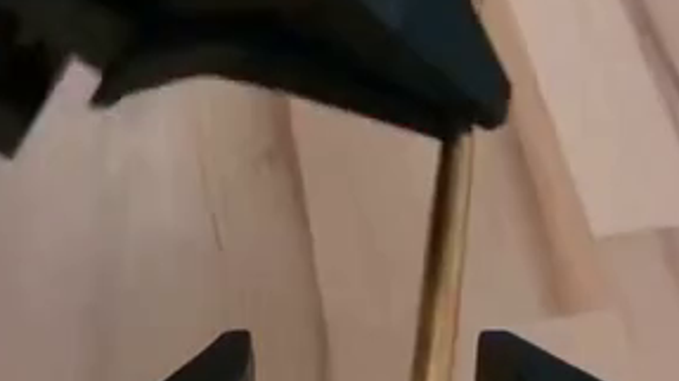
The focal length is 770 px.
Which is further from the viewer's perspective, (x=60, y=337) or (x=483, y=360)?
(x=60, y=337)

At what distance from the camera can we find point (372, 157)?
275mm

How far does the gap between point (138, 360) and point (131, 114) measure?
0.096 metres

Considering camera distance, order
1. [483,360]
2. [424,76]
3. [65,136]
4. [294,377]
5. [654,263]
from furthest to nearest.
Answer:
1. [65,136]
2. [654,263]
3. [294,377]
4. [424,76]
5. [483,360]

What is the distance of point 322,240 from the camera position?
0.844 ft

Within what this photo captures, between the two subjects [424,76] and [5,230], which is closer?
[424,76]

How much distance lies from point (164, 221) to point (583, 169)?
14.6 cm

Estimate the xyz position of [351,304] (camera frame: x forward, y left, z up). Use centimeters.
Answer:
(24.5, -0.4, -3.6)

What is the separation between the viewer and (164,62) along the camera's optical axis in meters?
0.144

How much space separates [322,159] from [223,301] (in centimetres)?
6.3

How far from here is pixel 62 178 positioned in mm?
269

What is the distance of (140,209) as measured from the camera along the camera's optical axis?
0.263 metres

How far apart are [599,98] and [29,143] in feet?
0.688

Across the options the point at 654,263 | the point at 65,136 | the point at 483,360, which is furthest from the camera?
the point at 65,136

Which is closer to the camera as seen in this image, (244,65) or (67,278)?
(244,65)

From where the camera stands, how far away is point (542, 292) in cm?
24.8

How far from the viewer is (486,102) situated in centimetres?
15.4

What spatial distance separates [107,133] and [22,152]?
1.23 inches

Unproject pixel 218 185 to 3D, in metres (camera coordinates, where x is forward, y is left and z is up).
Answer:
(0.268, 0.042, 0.001)

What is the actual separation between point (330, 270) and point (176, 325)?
0.052 meters

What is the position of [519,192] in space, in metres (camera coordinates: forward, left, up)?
(0.267, -0.061, -0.001)

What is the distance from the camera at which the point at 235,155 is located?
275 mm

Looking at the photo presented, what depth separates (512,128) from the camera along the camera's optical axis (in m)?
0.281
